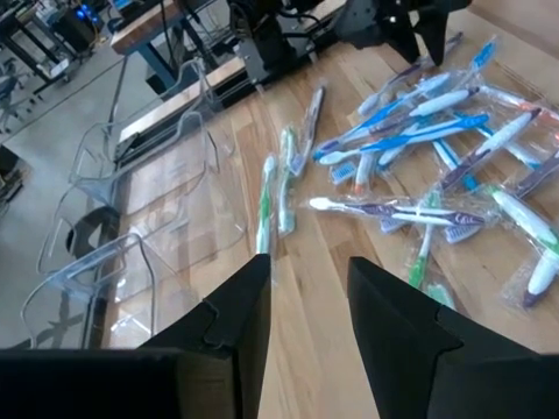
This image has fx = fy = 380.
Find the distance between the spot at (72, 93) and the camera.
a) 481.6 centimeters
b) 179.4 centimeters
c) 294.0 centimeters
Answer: a
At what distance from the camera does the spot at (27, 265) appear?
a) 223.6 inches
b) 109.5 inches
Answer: b
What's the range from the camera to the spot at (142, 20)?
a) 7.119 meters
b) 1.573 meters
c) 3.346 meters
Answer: b
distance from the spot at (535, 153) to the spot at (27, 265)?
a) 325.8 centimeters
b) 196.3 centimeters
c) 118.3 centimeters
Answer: a
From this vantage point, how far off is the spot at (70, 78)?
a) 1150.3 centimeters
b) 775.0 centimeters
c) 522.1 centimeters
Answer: c
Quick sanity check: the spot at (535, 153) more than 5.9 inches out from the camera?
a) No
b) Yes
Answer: b
